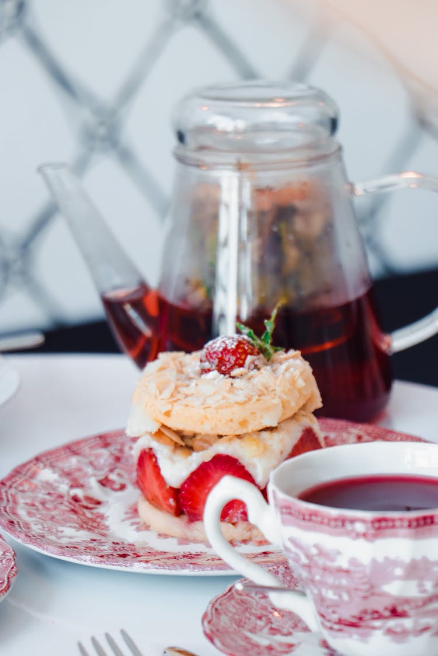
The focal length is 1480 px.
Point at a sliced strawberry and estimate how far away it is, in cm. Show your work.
Position in the image: (207, 483)
Edge pixels: (184, 511), (242, 465)
Size in pixels = sqrt((242 - 184)^2 + (511 - 465)^2) = 74 px
True size: about 3.0 cm
Distance from the camera = focal length * true size / size in pixels = 1480 * 3.0 / 74 = 60.0 cm
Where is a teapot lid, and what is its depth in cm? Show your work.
Position in the image: (255, 116)
Edge pixels: (174, 119), (337, 115)
Size in pixels = sqrt((337 - 174)^2 + (119 - 115)^2) = 163 px
True size: about 7.7 cm
Distance from the camera = focal length * true size / size in pixels = 1480 * 7.7 / 163 = 69.9 cm
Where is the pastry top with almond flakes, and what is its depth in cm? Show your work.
Position in the image: (221, 394)
Edge pixels: (132, 402), (316, 386)
Size in pixels = sqrt((316 - 132)^2 + (402 - 386)^2) = 185 px
True size: about 7.5 cm
Distance from the camera = focal length * true size / size in pixels = 1480 * 7.5 / 185 = 60.0 cm
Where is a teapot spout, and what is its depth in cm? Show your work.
Position in the image: (107, 267)
Edge pixels: (56, 163), (152, 358)
Size in pixels = sqrt((152 - 56)^2 + (358 - 163)^2) = 217 px
True size: about 11.1 cm
Distance from the camera = focal length * true size / size in pixels = 1480 * 11.1 / 217 = 75.7 cm
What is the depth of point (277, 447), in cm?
59.6
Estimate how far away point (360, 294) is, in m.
0.707
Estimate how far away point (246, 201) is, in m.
0.689
